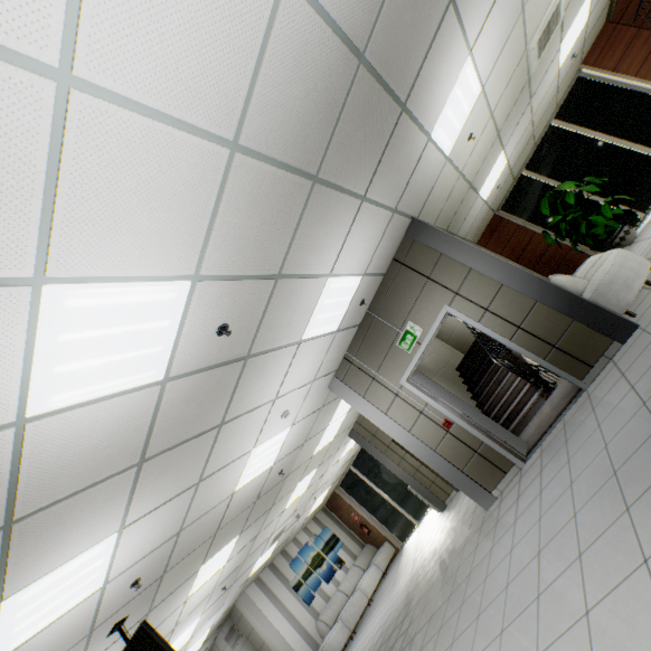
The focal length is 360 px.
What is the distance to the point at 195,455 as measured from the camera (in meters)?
4.30

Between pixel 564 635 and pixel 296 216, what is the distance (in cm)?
359

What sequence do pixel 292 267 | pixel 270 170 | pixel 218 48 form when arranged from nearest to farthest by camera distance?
pixel 218 48 < pixel 270 170 < pixel 292 267

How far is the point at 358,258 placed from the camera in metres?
4.87

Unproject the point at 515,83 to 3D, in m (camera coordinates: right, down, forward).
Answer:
(3.25, -4.14, 5.95)

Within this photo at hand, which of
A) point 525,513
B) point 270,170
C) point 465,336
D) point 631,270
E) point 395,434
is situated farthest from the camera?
point 465,336

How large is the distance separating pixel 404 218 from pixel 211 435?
402 cm

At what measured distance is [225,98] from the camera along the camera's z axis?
219cm

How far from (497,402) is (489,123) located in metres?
5.52

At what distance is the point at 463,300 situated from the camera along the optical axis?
537 centimetres

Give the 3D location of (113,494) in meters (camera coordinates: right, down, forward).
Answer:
(-2.00, 1.60, 3.48)

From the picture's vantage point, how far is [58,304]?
210 cm

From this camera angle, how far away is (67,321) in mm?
2201

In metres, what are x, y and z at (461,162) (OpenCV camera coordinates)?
(2.33, -2.78, 5.98)

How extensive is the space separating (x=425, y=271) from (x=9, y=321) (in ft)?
16.4

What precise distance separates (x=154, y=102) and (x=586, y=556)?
12.9ft

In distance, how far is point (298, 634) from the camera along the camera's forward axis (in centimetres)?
1086

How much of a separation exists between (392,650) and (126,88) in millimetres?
7744

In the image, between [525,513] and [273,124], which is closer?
[273,124]

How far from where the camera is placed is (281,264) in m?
3.56

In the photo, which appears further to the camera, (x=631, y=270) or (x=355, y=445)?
(x=355, y=445)

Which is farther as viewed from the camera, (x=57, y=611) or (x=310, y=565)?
(x=310, y=565)

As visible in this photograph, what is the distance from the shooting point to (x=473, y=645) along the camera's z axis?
321 cm
